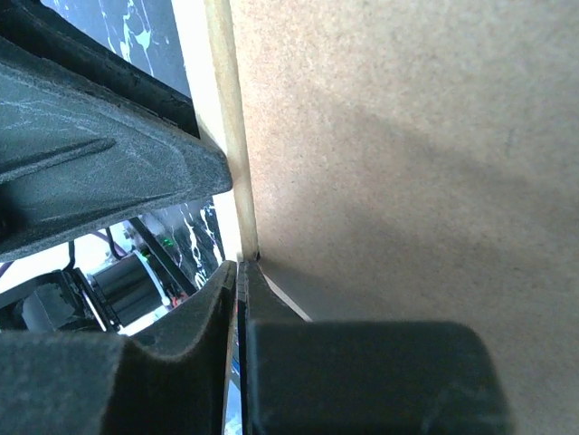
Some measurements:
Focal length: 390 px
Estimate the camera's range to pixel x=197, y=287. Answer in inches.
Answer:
12 in
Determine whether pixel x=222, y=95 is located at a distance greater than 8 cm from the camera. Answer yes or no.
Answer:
yes
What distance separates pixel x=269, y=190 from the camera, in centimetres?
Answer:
12 cm
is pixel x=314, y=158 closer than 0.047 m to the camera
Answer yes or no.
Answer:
no
